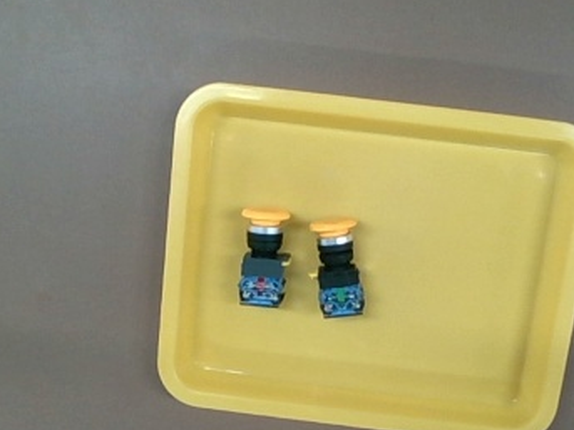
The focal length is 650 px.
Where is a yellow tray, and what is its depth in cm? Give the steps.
Pixel: (442, 375)
Opposite edges: (355, 426), (394, 102)
Span in the image = √((394 − 355)² + (426 − 102)²) = 326 px
Actual span ≈ 26.3 cm
Distance from the camera = focal length × actual span / span in the image = 650 × 26.3 / 326 = 52.4 cm
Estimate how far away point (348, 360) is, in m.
0.557
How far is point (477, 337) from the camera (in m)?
0.547
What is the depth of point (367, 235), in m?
0.537
